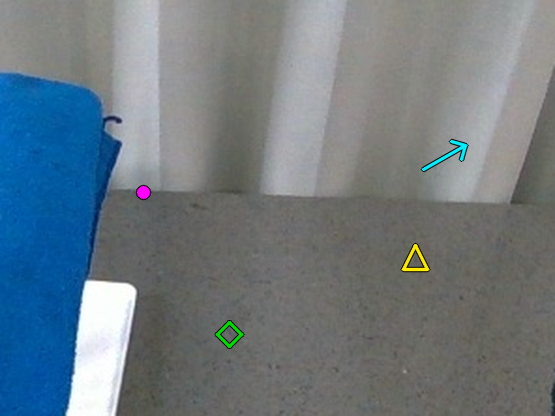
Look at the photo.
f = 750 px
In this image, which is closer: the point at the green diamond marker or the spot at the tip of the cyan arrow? point at the green diamond marker
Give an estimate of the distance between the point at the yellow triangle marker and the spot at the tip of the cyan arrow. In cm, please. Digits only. 12.8
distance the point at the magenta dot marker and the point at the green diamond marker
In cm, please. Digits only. 21.5
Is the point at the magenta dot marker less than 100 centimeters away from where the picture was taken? yes
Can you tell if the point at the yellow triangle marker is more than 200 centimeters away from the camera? no
